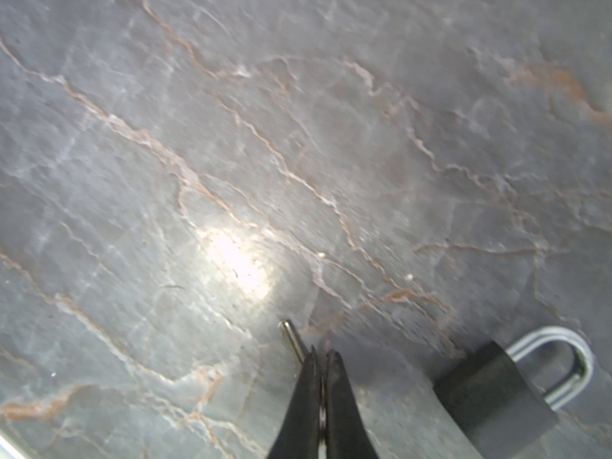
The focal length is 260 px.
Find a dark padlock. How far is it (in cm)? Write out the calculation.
Pixel: (493, 404)
Endpoints: (461, 428), (582, 338)
Size in the image = sqrt((582 - 461)^2 + (428 - 338)^2) = 151 px
Actual size: about 5.1 cm
Depth = focal length * actual size / size in the image = 260 * 5.1 / 151 = 8.8 cm
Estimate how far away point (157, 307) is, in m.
0.103
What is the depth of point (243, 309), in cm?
10.1
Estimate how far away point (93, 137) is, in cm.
9.8
